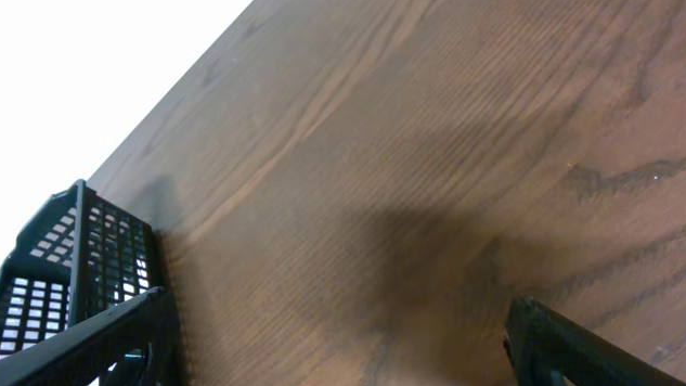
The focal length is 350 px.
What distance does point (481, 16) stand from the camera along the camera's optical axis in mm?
267

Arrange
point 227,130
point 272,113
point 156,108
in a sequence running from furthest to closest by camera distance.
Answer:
1. point 156,108
2. point 227,130
3. point 272,113

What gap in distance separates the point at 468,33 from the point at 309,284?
0.727 ft

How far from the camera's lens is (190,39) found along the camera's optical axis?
52.1cm

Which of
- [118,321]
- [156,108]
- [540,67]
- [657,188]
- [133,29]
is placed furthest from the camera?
[156,108]

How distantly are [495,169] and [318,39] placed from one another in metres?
0.259

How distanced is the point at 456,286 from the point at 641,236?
3.34 inches

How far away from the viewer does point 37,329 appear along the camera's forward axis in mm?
318

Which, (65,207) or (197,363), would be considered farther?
(65,207)

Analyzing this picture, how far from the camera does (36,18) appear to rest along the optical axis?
43.1cm

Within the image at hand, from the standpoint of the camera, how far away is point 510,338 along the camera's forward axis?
0.312ft

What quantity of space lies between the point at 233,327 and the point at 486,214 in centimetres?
19.7

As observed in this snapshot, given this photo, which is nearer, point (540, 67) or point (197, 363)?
point (540, 67)

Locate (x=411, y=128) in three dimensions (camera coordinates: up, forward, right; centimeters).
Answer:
(4.7, 25.6, 4.9)

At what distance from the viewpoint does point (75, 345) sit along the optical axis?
6.4 cm

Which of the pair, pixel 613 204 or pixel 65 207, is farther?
pixel 65 207

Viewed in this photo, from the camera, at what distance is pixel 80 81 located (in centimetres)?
48.8

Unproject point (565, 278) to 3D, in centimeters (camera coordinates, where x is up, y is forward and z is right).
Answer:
(-4.0, 16.5, 10.4)

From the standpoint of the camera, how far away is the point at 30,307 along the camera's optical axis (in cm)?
32.9

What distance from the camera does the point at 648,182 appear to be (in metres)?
0.164

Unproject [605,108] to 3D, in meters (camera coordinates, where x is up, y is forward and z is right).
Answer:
(0.045, 0.189, 0.141)

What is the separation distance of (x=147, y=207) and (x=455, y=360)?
15.25 inches

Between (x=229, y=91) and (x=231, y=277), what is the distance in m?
0.254
